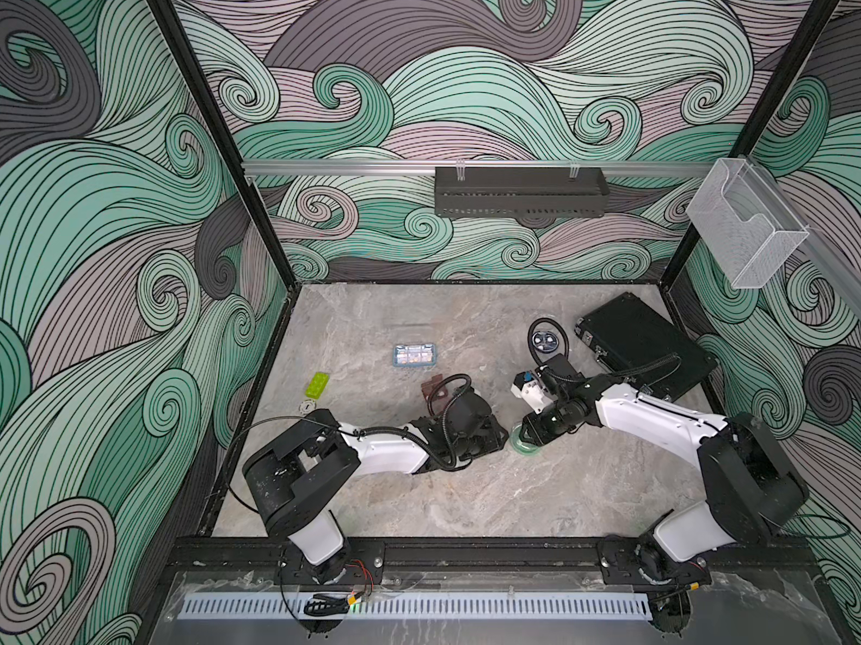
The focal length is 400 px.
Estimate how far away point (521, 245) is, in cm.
119.1
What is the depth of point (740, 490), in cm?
43.5
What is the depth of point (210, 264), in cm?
89.5
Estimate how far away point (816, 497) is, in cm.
75.9
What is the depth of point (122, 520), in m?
0.660
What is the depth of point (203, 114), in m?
0.858
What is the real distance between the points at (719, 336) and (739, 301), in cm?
11.9
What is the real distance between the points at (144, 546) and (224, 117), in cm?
87.8
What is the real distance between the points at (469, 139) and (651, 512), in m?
0.903
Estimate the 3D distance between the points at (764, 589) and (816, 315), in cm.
51.6
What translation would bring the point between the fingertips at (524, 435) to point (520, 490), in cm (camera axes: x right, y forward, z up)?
-1.3, -3.2, -10.6
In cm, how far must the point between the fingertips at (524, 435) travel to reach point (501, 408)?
11.8
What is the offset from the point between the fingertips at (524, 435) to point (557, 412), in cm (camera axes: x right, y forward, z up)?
4.5, -11.3, 8.0
